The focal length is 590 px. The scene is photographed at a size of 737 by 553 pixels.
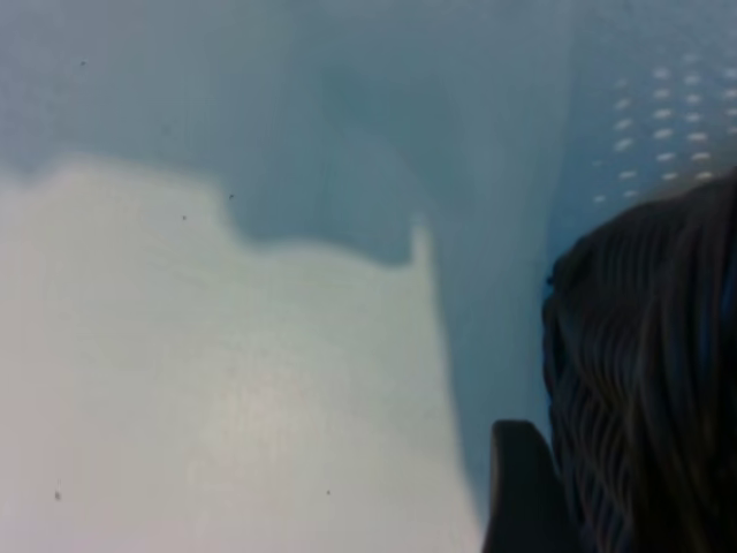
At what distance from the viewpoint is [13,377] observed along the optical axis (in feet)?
0.526

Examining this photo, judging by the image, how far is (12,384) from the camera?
16.1 centimetres

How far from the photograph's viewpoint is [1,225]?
0.493 ft
